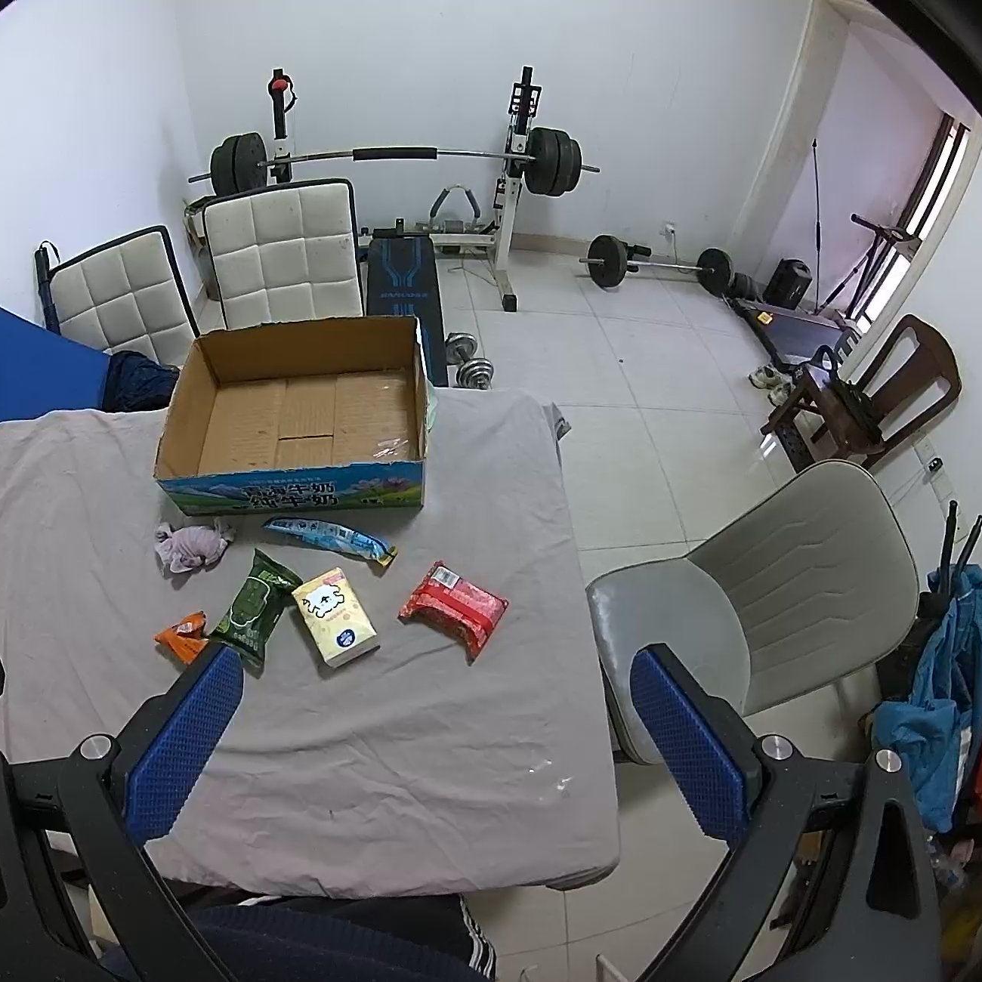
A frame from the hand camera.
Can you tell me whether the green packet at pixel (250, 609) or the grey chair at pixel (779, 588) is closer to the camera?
green packet
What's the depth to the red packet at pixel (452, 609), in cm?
50.0
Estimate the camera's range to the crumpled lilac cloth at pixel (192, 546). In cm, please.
50.9
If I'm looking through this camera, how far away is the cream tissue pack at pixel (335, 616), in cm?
47.4
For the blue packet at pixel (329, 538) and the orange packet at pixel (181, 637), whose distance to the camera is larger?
blue packet
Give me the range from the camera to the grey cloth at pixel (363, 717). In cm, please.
46.2
